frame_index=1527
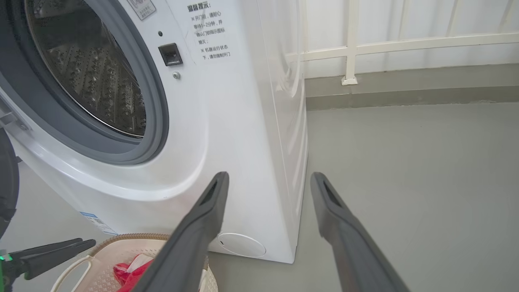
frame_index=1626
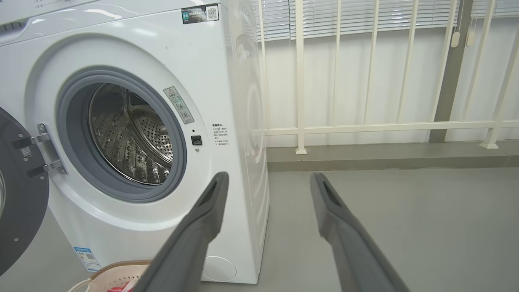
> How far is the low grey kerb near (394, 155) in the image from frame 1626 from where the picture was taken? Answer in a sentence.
The low grey kerb near (394, 155) in the image from frame 1626 sits about 47.6 inches away.
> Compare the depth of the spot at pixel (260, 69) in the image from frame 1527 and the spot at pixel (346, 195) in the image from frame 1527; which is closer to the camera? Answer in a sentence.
The spot at pixel (260, 69) in the image from frame 1527 sits closer.
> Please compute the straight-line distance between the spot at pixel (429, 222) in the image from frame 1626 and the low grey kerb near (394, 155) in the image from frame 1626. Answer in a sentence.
I get 21.9 inches.
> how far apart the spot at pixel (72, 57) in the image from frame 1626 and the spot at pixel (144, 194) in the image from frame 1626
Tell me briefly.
Estimated: 13.4 inches.
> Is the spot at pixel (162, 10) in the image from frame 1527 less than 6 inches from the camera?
no
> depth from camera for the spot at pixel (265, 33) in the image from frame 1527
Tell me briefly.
About 8.3 inches.
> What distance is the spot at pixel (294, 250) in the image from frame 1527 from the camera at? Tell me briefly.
Close to 16.5 inches.
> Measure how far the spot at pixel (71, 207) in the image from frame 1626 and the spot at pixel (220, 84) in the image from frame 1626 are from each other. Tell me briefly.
Straight line: 21.7 inches.
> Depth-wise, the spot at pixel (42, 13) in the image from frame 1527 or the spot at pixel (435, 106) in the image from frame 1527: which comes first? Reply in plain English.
Closer: the spot at pixel (42, 13) in the image from frame 1527
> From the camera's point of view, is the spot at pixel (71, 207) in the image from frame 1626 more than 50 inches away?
no
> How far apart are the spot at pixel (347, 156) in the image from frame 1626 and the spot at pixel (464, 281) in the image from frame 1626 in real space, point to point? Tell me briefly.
Roughly 30.2 inches.
